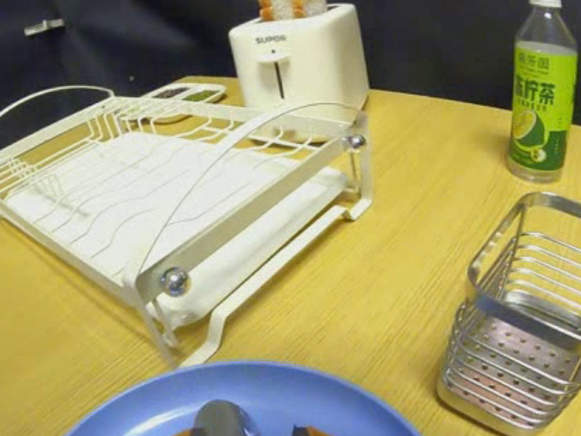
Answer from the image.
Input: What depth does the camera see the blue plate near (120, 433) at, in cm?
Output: 20.5 cm
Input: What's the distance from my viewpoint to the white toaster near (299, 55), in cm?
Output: 45.2 cm
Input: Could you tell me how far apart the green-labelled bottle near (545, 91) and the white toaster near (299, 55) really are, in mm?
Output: 245 mm
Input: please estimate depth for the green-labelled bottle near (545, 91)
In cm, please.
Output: 35.8 cm
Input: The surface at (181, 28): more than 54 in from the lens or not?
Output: no
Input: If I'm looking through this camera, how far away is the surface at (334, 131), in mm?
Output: 364 mm
